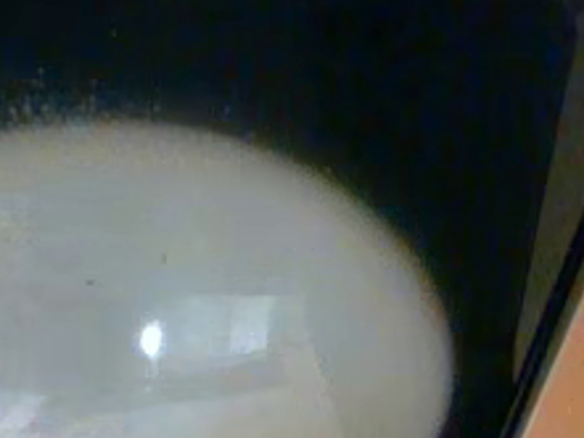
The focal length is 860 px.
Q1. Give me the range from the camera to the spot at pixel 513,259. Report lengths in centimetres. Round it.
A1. Approx. 7 centimetres.

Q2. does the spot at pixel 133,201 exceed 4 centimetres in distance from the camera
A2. Yes.

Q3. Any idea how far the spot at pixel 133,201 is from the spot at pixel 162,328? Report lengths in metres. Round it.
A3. Approx. 0.01 metres.

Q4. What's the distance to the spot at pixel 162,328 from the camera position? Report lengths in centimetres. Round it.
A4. Approx. 7 centimetres.

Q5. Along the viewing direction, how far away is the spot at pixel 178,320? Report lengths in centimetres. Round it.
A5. Approx. 7 centimetres.

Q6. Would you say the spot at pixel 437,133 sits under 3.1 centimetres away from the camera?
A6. No.

